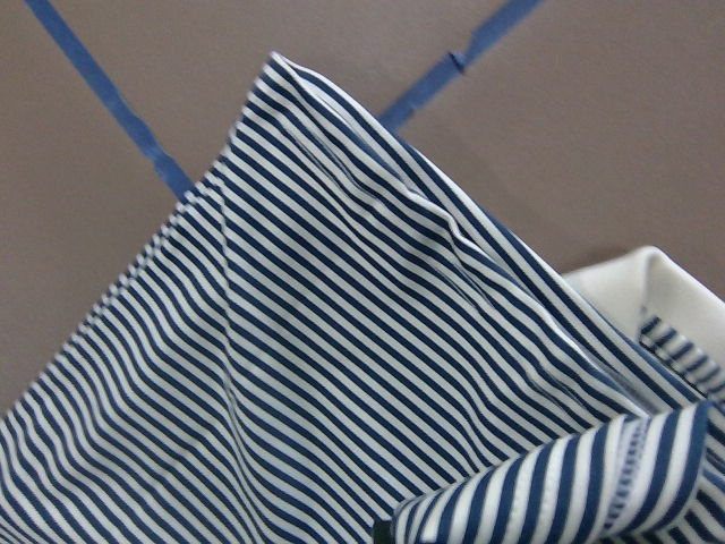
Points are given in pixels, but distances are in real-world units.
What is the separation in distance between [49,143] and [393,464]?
225 millimetres

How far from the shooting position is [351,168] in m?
0.22

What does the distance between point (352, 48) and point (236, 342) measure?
0.14m

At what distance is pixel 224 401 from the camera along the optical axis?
0.24 m

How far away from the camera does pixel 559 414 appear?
0.20 metres

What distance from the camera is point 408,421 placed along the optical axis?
0.728 feet

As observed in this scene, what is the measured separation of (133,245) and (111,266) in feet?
0.05

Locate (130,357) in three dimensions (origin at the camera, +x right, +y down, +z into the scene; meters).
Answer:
(-0.108, 0.041, 0.243)

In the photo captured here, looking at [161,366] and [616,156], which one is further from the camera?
[161,366]

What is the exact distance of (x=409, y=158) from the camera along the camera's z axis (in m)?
0.22

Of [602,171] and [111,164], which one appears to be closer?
[602,171]

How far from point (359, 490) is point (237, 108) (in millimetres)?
178

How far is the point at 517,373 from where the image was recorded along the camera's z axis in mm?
208

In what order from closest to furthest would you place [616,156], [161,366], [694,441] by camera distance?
[694,441] → [616,156] → [161,366]

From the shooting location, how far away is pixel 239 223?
23.0 centimetres

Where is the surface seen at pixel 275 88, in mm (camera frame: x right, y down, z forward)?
(-39, -80, 232)

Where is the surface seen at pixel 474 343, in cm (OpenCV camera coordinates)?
(4.5, 3.0, 21.6)

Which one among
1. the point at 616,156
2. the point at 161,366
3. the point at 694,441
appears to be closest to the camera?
the point at 694,441

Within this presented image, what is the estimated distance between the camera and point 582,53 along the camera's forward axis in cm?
21.5

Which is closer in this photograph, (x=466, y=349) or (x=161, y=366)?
(x=466, y=349)

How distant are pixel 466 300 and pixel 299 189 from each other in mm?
85

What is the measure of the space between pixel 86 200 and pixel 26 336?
7.3 cm

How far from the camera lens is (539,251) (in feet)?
0.71
